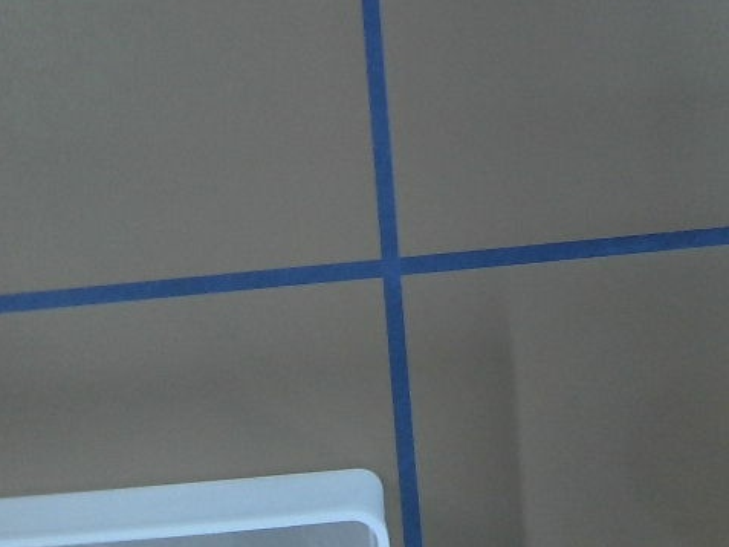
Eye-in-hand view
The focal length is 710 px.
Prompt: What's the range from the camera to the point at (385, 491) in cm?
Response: Roughly 38.4 centimetres

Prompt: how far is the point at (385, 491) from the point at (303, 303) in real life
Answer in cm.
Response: Roughly 11.1 centimetres

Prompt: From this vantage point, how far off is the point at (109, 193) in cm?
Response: Roughly 39.6 centimetres

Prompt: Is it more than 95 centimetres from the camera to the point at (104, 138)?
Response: No

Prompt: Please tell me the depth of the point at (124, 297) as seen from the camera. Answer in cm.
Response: Roughly 39.5 centimetres

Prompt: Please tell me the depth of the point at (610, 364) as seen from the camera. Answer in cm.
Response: Roughly 37.5 centimetres

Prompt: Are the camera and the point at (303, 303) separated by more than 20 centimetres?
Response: Yes

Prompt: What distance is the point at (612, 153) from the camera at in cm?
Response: Roughly 37.6 centimetres

